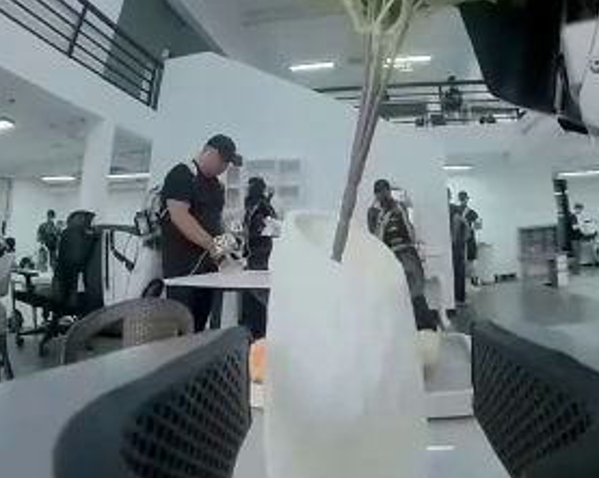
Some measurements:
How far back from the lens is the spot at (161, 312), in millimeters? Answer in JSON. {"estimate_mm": 1288}
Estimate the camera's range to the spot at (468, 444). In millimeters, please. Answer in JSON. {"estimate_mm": 233}
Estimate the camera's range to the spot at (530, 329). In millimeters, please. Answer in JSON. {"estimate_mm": 73}
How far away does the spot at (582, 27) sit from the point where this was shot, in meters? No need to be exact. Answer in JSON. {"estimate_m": 0.07}
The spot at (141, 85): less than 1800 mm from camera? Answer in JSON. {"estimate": false}
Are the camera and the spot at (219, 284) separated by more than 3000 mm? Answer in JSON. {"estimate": false}
